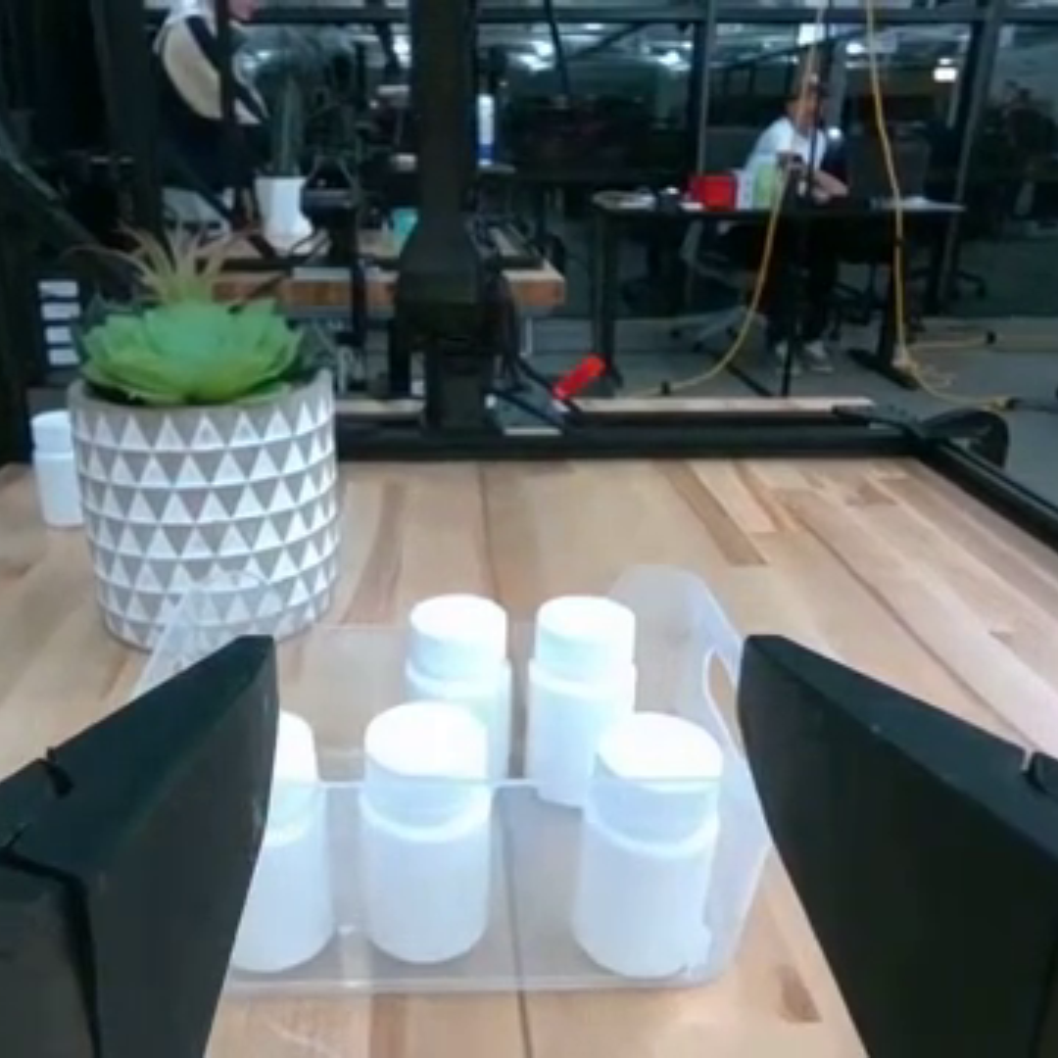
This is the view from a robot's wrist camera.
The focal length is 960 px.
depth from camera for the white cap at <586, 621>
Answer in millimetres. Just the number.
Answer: 334
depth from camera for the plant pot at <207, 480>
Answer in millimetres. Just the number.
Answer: 437
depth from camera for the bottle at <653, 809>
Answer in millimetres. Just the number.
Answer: 248
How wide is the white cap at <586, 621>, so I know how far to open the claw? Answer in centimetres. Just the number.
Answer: 3.3
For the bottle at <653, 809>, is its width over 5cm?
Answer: no
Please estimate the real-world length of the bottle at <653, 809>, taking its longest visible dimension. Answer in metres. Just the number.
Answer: 0.076
